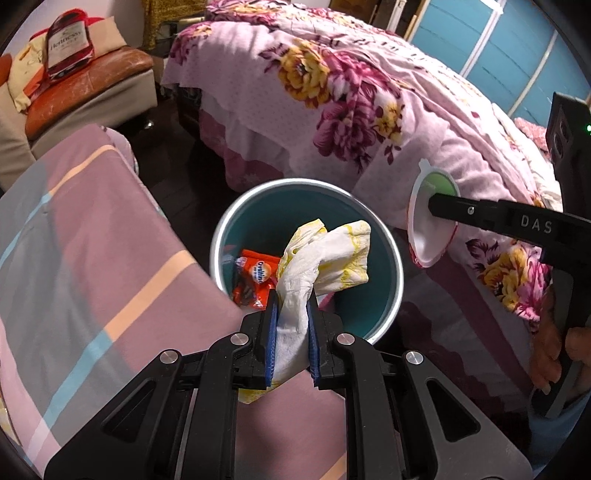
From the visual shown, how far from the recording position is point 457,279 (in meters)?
0.306

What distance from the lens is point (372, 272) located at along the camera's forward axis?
0.320 metres

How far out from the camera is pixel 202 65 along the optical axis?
1.252 feet

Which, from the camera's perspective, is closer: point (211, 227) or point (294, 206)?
point (294, 206)

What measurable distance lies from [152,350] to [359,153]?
13.70 inches

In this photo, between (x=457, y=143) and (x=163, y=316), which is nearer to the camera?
(x=163, y=316)

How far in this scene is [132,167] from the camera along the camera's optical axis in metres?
0.403

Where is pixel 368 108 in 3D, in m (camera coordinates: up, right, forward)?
(0.184, 0.111, 0.264)

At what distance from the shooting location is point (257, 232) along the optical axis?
0.340m

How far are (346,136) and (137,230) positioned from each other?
0.287 meters

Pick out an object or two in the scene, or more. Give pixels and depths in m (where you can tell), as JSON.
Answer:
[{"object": "floral pink cover", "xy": [369, 111], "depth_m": 0.266}, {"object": "teal trash bin", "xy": [384, 307], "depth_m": 0.256}, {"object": "orange sachet", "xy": [257, 273], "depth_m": 0.318}, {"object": "pink striped cloth", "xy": [92, 236]}]

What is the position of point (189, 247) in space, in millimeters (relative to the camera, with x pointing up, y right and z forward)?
(-24, -343, 730)

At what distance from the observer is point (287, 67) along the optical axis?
29.5cm

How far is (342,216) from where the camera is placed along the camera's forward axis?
331 mm

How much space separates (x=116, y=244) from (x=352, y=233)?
0.193 metres

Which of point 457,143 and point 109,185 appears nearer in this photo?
point 109,185

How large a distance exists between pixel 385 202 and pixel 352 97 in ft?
0.521

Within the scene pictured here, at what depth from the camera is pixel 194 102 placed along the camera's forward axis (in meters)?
0.493
